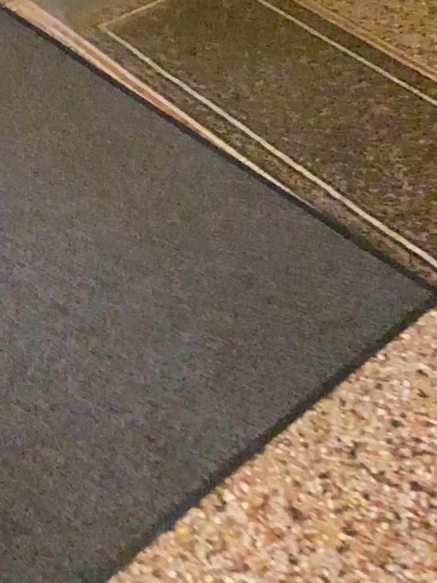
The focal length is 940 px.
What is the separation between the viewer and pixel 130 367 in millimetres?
1908

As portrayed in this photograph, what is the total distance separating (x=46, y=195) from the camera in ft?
7.43

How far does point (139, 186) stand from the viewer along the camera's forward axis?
229 cm

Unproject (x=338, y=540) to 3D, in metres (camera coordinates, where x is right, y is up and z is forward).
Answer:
(0.21, -0.43, 1.65)

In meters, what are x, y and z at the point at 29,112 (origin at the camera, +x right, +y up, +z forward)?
(-0.51, 0.48, 2.50)

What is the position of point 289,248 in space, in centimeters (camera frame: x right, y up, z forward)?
(16, 10, 214)

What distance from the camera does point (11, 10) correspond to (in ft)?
9.38

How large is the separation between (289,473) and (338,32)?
1.55 m

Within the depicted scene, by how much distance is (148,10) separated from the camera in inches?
112

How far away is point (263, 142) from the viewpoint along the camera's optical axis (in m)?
2.42

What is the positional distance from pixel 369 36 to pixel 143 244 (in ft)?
3.61

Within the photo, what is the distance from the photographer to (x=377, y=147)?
2419mm

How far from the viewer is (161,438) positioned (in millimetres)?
1791

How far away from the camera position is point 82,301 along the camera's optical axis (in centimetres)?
203
